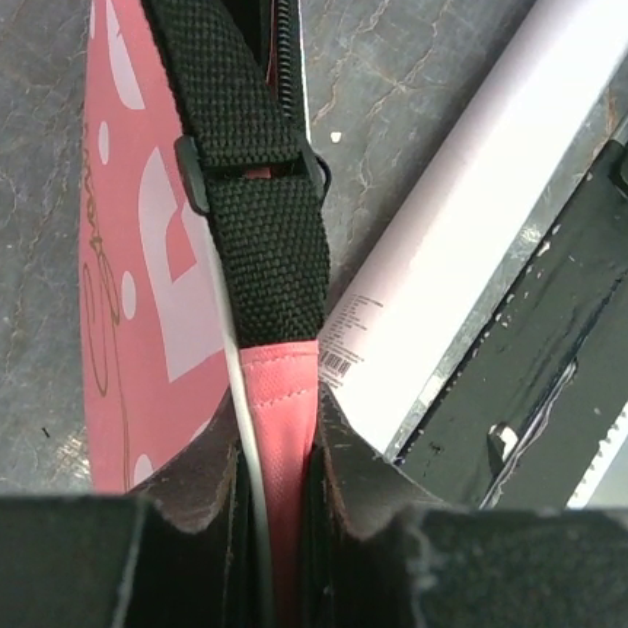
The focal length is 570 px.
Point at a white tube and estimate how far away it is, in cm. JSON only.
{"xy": [388, 334], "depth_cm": 29.1}
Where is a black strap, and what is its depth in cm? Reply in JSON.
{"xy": [264, 220], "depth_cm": 9.9}
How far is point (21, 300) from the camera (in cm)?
30.9
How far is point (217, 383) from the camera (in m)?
0.123
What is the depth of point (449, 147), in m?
0.332
